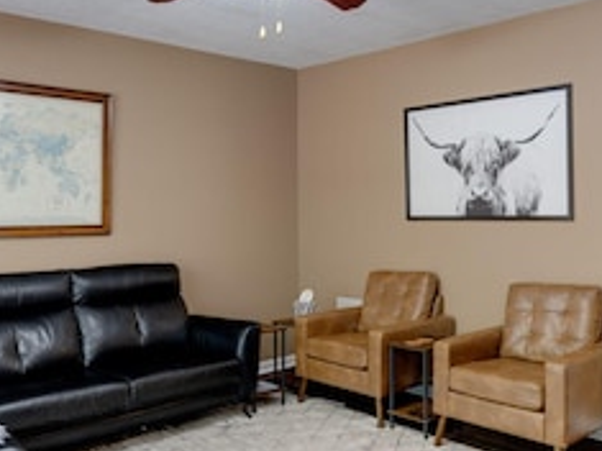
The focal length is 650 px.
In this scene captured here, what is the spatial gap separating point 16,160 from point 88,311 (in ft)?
3.42

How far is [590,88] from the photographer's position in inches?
151

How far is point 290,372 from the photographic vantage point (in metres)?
5.32

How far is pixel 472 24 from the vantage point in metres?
4.30

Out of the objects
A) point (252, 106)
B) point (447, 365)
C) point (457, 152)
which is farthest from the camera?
point (252, 106)

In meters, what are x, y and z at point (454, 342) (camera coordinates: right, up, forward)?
(0.88, -0.66, 3.71)

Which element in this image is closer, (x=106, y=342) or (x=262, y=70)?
(x=106, y=342)

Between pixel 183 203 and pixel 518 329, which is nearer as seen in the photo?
pixel 518 329

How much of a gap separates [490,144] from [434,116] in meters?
0.51

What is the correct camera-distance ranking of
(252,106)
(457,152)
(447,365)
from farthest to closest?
(252,106)
(457,152)
(447,365)

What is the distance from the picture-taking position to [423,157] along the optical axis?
473cm

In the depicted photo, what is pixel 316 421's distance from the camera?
13.7ft

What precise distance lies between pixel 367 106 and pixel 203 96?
4.19 ft

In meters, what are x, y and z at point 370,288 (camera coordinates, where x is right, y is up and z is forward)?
(0.53, -0.47, 4.94)

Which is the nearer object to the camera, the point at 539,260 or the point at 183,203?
the point at 539,260

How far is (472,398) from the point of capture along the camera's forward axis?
139 inches

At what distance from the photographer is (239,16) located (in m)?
4.09

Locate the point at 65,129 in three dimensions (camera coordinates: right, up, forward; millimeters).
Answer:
(-1536, 628, 4285)

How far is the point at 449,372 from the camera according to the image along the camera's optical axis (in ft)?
11.9

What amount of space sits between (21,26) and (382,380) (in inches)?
124

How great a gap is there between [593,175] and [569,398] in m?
1.40

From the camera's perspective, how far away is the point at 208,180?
5.07m

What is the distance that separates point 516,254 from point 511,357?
70 cm
